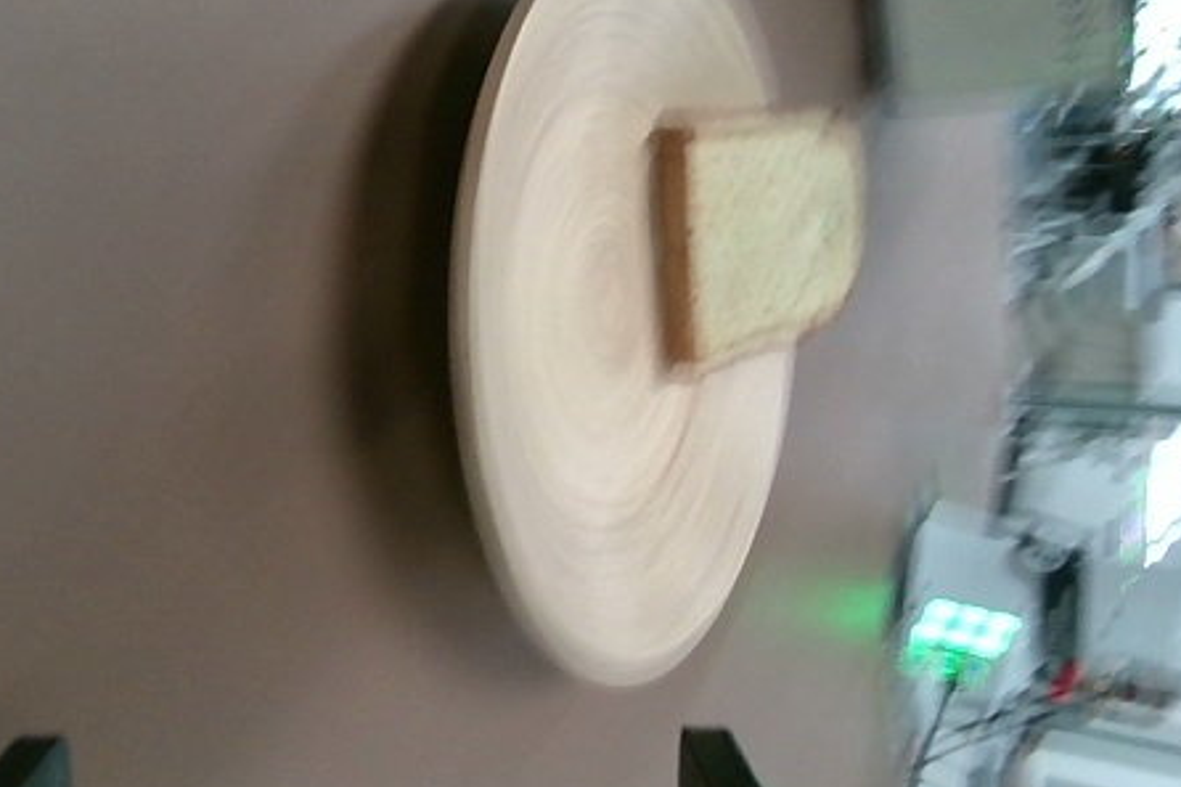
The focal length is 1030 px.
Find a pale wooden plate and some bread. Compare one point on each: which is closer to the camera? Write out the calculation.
Pale wooden plate: at (615, 470), depth ~ 43.5 cm
Bread: at (763, 192), depth ~ 49.1 cm
Depths: 43.5 < 49.1
Closer to the camera: pale wooden plate
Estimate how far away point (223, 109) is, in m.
0.280
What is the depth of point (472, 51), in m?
0.376
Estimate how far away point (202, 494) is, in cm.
27.9
